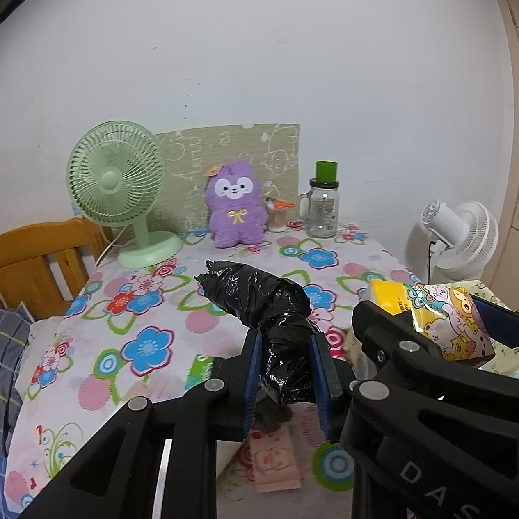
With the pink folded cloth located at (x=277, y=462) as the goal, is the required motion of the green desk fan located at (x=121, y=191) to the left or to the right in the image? right
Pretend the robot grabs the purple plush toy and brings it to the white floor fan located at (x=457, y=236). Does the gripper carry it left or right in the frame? right
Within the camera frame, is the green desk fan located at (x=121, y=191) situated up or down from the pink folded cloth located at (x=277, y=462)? up
